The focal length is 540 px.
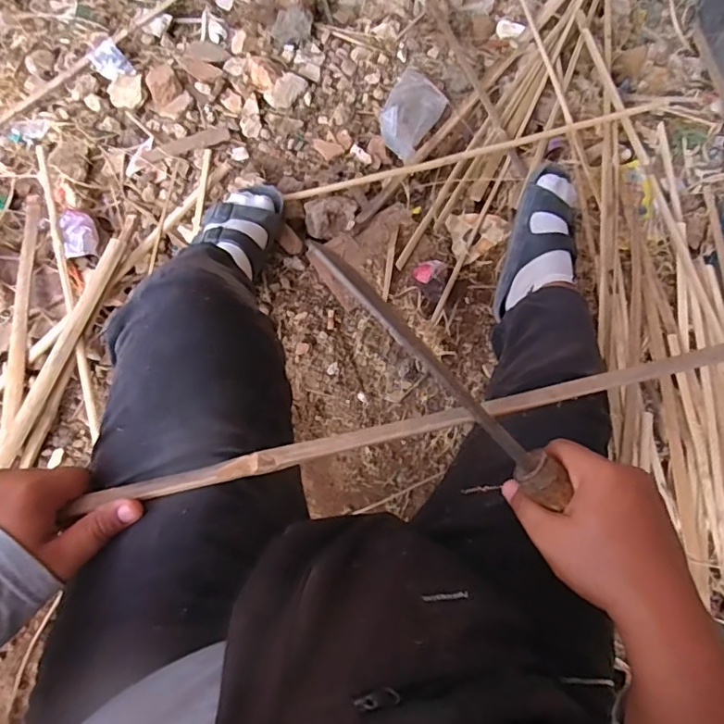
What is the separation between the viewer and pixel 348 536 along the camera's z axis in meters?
0.40

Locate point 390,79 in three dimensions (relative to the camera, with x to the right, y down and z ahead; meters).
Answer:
(0.058, -0.577, 1.097)

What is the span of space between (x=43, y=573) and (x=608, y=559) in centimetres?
36.0

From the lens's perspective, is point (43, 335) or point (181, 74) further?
point (181, 74)

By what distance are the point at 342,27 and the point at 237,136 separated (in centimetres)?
35.1

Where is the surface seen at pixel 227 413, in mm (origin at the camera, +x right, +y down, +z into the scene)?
(-100, 38, 397)

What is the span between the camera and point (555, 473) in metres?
0.37

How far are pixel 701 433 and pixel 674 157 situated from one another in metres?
0.52

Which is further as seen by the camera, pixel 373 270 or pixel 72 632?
pixel 373 270

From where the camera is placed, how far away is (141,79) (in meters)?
1.00

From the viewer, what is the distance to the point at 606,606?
13.15 inches

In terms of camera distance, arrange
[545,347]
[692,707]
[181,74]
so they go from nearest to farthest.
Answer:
[692,707]
[545,347]
[181,74]

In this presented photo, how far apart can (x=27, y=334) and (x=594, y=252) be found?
35.61 inches

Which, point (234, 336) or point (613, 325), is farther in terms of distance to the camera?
point (613, 325)

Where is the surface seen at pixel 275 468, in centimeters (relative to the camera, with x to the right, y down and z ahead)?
(-6.2, 7.6, 38.6)

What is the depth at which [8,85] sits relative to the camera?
39.93 inches

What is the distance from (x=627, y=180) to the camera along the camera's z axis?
94.7 cm

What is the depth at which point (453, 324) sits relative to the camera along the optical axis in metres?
0.90

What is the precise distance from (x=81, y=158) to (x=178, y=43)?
34.9 cm

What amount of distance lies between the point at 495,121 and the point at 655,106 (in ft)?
0.93

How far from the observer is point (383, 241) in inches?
36.26

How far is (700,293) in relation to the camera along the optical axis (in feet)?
2.73

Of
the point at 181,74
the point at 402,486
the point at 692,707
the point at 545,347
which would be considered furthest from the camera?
the point at 181,74
